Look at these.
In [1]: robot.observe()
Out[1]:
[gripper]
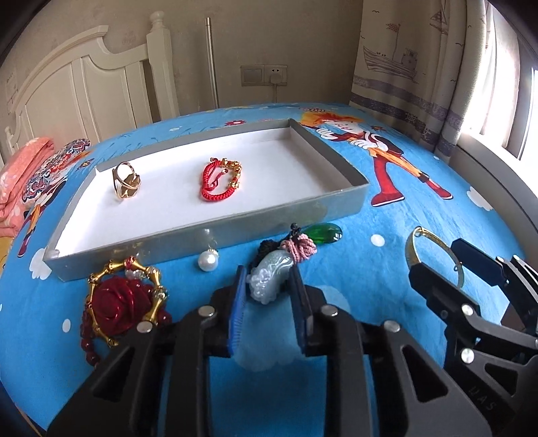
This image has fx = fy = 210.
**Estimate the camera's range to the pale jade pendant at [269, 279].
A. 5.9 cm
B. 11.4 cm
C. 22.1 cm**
B

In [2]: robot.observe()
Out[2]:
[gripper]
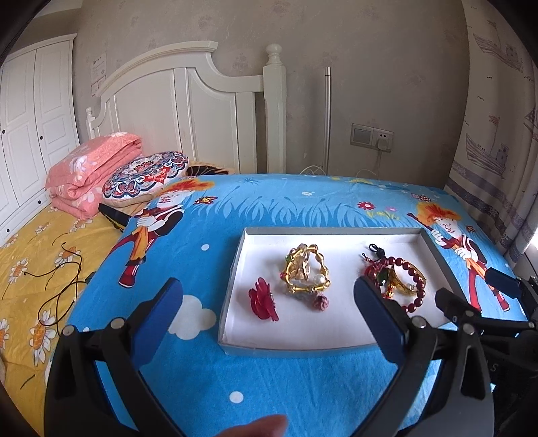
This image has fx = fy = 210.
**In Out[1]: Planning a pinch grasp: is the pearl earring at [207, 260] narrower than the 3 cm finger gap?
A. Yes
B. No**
A

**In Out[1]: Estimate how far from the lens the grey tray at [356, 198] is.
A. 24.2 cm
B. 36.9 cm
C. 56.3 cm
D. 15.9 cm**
D

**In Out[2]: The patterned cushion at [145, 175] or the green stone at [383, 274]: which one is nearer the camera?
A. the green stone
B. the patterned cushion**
A

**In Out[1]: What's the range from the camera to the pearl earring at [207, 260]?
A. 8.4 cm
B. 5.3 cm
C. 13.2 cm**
C

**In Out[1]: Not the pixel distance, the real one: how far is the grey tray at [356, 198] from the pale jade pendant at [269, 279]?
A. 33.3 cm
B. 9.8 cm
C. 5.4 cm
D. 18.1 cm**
B

